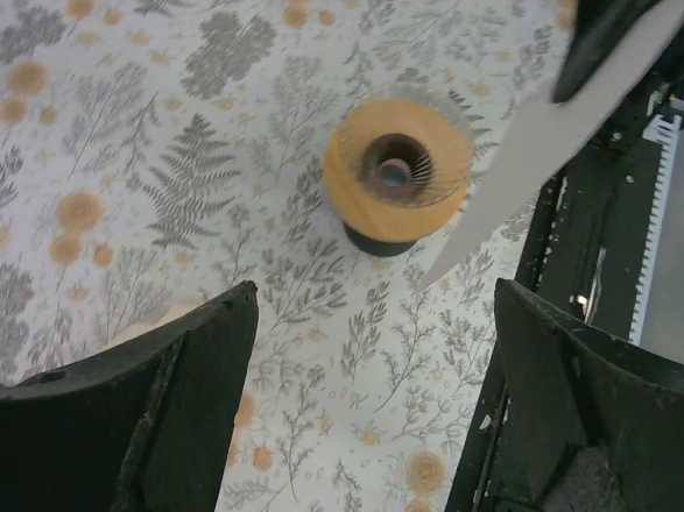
Relative to my fingers, the dripper seen at (x=397, y=172) is on my right.
Only counting the approach direction, the dripper seen at (x=397, y=172) is forward of the fingertip plane by 201 mm.
